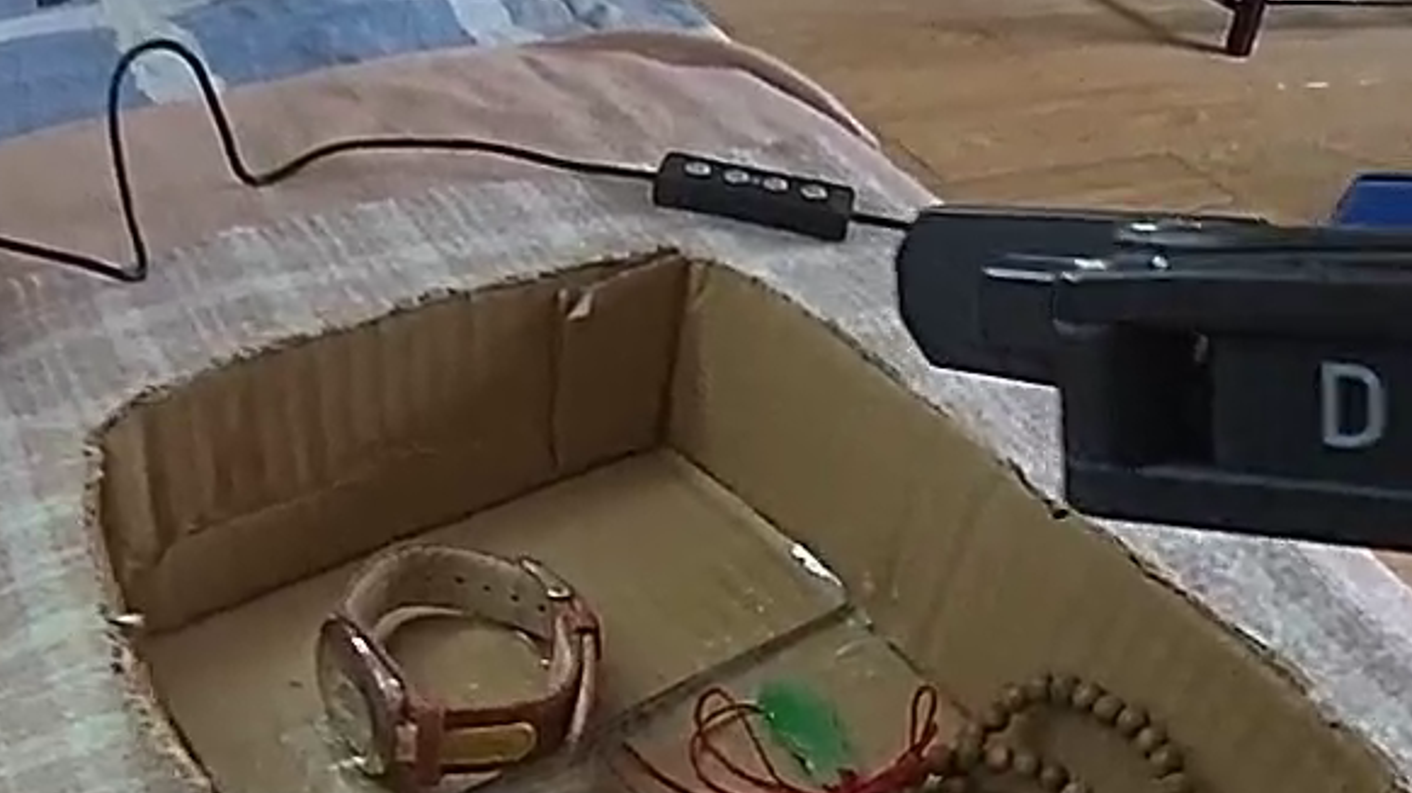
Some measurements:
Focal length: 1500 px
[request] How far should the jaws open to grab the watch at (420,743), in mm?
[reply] Probably around 57 mm.
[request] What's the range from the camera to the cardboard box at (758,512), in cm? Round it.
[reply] Maybe 38 cm.
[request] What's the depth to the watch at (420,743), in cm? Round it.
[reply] 29 cm or so.
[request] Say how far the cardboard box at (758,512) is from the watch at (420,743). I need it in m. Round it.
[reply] 0.13 m
